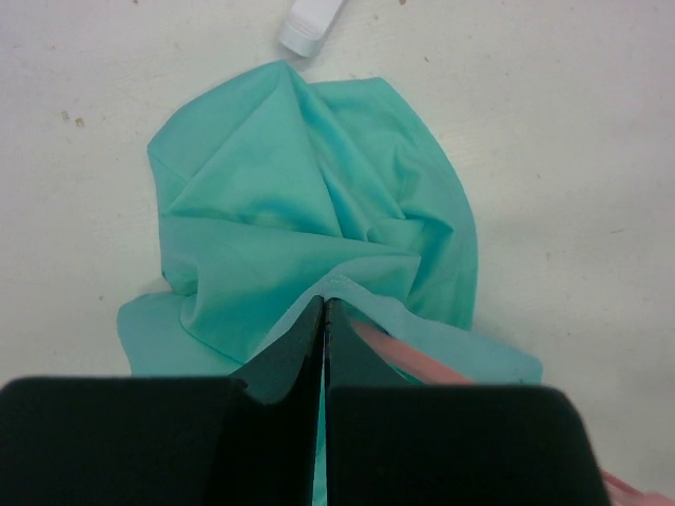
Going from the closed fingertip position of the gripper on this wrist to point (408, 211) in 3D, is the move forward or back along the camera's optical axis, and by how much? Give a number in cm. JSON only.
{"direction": "forward", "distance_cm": 15.9}

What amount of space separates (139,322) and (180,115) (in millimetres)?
146

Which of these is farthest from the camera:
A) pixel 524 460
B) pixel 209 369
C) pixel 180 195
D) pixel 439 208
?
pixel 439 208

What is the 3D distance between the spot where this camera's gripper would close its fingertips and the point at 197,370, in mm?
146

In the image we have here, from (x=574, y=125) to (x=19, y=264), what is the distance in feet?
1.474

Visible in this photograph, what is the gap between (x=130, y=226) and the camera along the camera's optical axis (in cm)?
31.3

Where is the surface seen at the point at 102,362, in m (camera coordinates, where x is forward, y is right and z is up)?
(0.317, -0.188, -0.082)

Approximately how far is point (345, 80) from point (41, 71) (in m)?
0.226

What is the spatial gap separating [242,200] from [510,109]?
0.224 metres

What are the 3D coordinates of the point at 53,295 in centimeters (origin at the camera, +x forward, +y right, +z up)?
(31.2, -22.3, -3.0)

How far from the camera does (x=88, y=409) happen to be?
3.3 cm

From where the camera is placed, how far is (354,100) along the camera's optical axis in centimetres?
31.0

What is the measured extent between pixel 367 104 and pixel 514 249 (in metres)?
0.165

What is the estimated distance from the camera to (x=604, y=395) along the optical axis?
13.65 inches

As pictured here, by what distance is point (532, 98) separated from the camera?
0.328 meters

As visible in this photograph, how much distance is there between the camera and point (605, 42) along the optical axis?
0.330 meters

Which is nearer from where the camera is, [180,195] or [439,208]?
[180,195]

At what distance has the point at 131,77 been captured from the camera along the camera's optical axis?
307 millimetres

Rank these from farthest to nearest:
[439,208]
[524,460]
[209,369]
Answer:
[439,208] > [209,369] > [524,460]

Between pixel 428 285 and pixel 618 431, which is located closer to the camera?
pixel 428 285

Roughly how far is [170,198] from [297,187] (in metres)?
0.092

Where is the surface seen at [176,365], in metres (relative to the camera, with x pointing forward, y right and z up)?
(0.261, -0.107, -0.070)

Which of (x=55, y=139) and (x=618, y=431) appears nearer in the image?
(x=55, y=139)

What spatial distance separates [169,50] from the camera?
0.307 m

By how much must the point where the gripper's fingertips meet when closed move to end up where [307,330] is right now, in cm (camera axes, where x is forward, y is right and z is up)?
(-3.4, -0.2, 0.4)

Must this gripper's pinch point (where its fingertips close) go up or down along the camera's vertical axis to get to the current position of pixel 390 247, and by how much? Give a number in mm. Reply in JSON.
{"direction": "up", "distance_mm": 31}

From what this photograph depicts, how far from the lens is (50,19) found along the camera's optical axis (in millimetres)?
301
